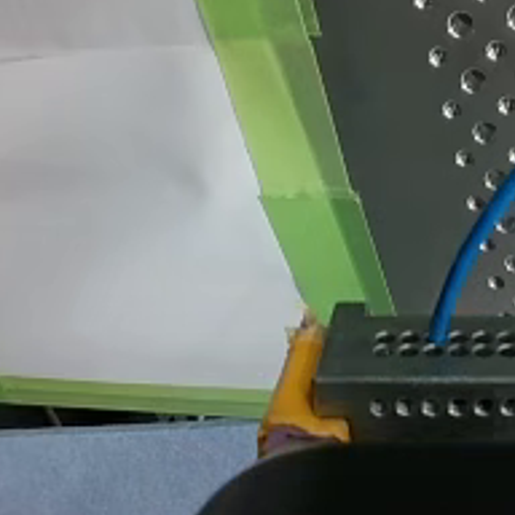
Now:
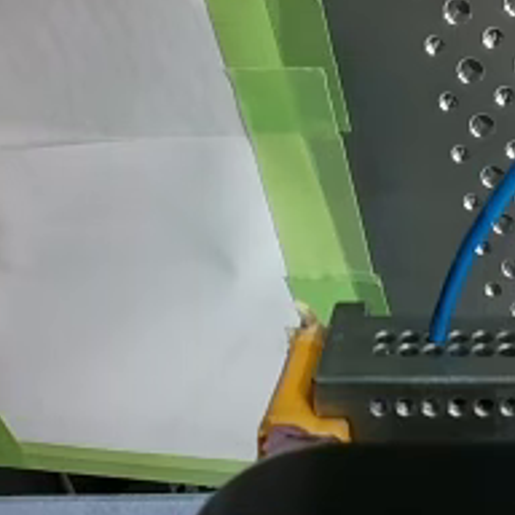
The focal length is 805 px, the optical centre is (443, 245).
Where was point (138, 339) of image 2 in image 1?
[111, 267]
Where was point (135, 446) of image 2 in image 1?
[117, 377]
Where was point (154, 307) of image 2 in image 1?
[125, 232]
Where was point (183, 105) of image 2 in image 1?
[141, 12]
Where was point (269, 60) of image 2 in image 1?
out of view
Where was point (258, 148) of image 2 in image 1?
[224, 57]
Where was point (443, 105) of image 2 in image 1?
[419, 3]
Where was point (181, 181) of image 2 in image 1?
[144, 96]
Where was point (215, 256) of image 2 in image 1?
[186, 176]
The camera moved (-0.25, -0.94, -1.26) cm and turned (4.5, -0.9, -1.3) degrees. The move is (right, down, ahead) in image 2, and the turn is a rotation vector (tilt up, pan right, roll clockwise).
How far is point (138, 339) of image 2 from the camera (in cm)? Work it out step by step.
Match in image 1: (111, 267)
Lens distortion: small
Without the rotation = (111, 267) rotated by (-4.5, 0.9, 1.3) degrees = (123, 323)
Parallax in y = 323 - 339 = -16 px
Pixels from centre = 323 - 245 = 78 px
Depth = (focal length * move down - pixels from centre * move ahead) / parallax = (805 * (-0.94) - 78 * (-1.26)) / (-16) = (-756.7 - (-98.28)) / (-16) = -658.42 / (-16) = 41.2 cm
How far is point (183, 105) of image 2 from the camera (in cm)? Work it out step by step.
Match in image 1: (141, 12)
Lens distortion: small
Without the rotation = (141, 12) rotated by (-4.5, 0.9, 1.3) degrees = (166, 74)
Parallax in y = 74 - 105 = -31 px
Pixels from centre = 74 - 245 = -171 px
Depth = (focal length * move down - pixels from centre * move ahead) / parallax = (805 * (-0.94) - (-171) * (-1.26)) / (-31) = (-756.7 - 215.46) / (-31) = -972.16 / (-31) = 31.4 cm
